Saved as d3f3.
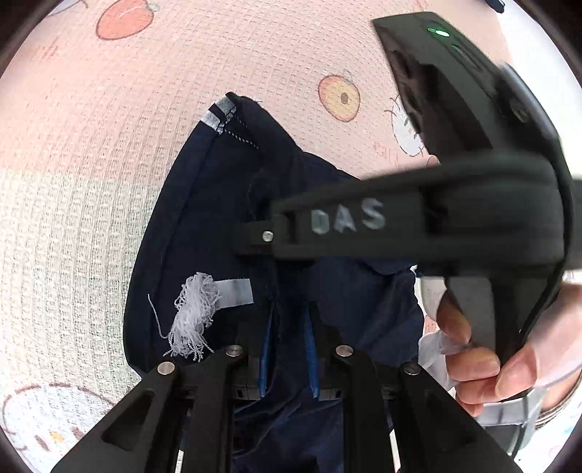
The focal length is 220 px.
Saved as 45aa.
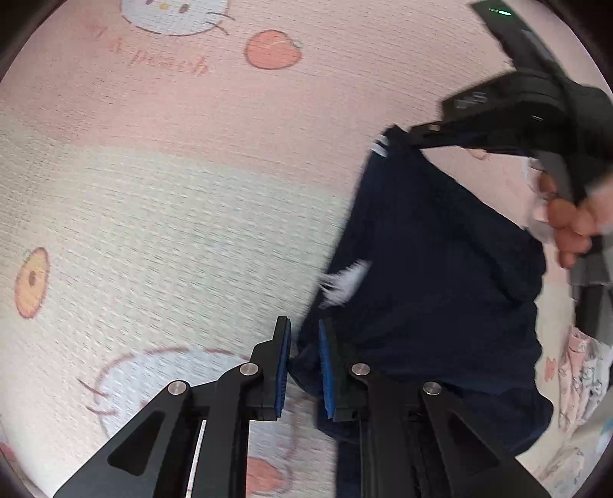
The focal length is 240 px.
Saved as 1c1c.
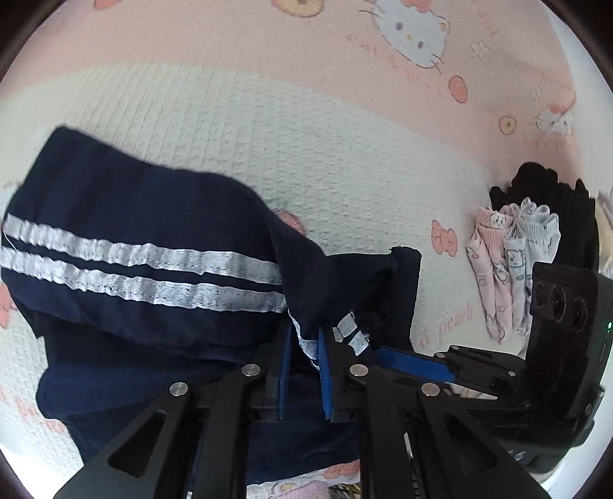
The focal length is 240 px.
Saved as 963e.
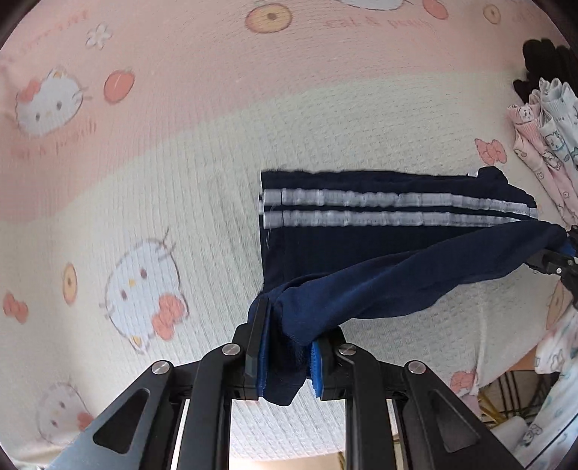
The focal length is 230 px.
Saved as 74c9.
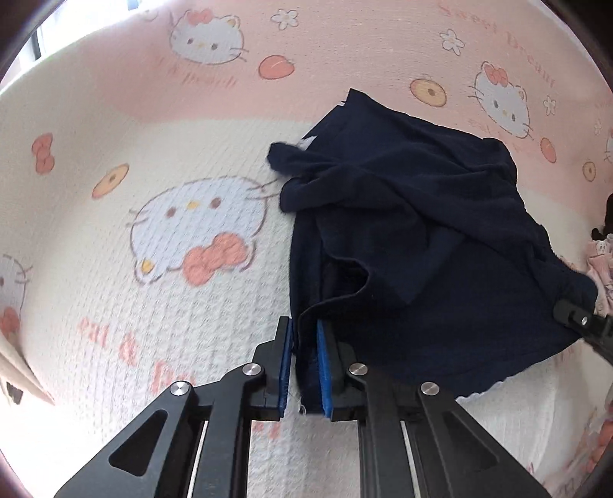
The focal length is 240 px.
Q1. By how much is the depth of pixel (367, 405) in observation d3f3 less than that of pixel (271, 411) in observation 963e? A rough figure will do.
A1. 10 centimeters

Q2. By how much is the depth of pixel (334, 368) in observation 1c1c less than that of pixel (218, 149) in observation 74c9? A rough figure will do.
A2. 15 centimeters

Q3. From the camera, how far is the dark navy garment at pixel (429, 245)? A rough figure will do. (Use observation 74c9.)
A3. 15 centimeters

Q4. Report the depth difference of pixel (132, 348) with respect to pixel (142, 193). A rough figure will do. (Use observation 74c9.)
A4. -8 centimeters

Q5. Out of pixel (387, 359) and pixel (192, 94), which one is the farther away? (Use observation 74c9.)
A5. Pixel (192, 94)

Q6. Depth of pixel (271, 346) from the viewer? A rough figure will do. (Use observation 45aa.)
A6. 9 centimeters

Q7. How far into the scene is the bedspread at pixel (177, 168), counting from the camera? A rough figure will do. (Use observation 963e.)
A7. 20 centimeters

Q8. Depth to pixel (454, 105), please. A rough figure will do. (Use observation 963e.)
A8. 17 centimeters

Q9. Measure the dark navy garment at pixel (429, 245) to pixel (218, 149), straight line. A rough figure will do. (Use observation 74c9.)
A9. 23 centimeters

